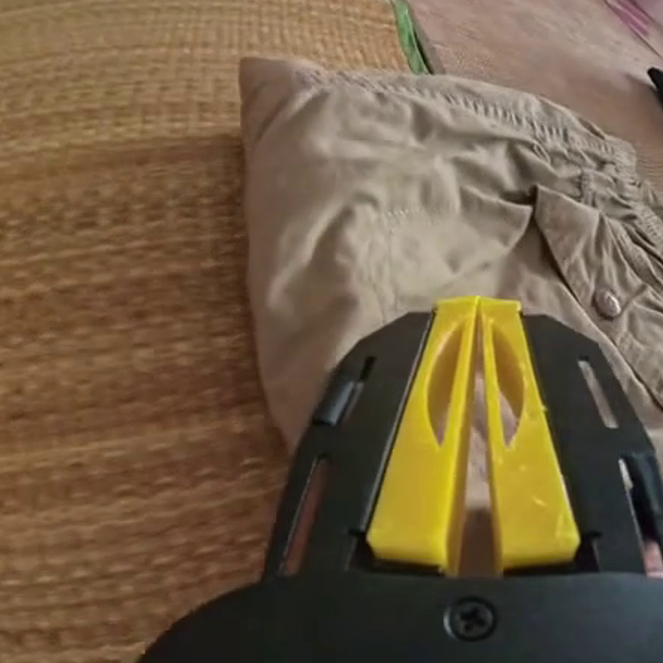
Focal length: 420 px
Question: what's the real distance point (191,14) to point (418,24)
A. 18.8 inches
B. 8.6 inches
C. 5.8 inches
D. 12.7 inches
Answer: D. 12.7 inches

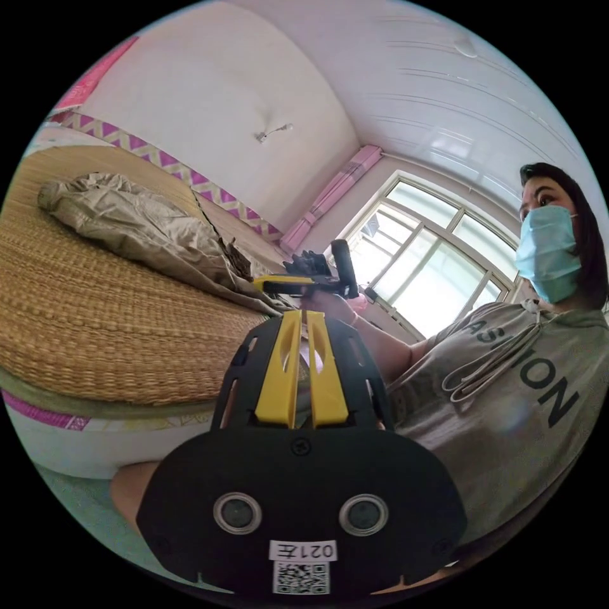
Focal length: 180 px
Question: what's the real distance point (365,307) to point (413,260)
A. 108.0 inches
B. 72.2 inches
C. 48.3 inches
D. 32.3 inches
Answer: C. 48.3 inches

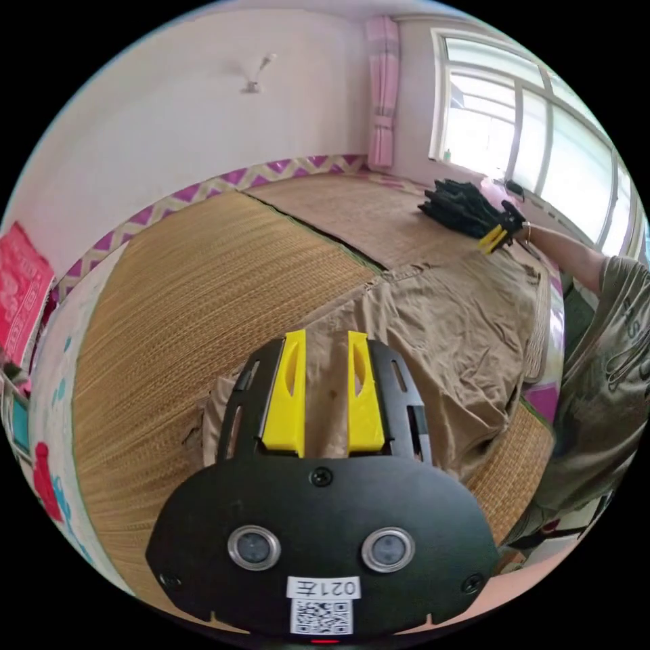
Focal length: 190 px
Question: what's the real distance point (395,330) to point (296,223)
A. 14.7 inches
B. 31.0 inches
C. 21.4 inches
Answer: B. 31.0 inches

